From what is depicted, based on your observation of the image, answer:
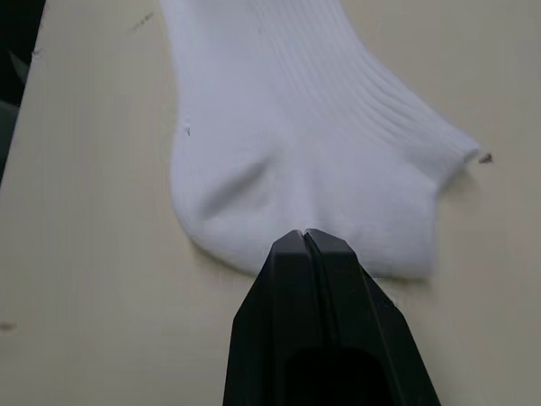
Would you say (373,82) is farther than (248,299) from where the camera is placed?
Yes

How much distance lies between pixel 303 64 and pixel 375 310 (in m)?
0.107

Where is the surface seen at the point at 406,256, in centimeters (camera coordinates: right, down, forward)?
(3.9, 1.5, 10.0)

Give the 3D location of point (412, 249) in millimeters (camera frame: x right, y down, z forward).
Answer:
(41, 14, 101)

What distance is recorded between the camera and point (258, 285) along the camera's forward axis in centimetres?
7.5

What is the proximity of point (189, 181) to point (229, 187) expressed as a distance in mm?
13

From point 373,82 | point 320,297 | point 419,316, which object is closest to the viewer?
point 320,297

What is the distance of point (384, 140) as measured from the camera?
12.2 cm

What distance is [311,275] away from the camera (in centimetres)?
6.7

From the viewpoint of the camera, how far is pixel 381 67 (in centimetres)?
14.1

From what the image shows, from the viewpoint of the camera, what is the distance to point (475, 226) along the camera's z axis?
11.3cm

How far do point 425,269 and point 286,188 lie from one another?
0.157ft

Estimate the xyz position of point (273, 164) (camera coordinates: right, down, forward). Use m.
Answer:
(0.001, -0.013, 0.116)

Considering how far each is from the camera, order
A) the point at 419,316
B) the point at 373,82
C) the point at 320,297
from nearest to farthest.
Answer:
the point at 320,297, the point at 419,316, the point at 373,82

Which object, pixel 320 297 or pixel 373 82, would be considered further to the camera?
pixel 373 82

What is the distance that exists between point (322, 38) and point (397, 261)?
0.325 ft

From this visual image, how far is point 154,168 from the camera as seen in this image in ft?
0.392

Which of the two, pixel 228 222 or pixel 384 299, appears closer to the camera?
pixel 384 299

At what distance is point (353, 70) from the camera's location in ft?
0.456

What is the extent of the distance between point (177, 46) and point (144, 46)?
0.056ft

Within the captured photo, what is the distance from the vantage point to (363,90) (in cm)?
13.4

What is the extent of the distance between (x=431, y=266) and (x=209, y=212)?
0.224 ft

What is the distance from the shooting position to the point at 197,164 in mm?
113
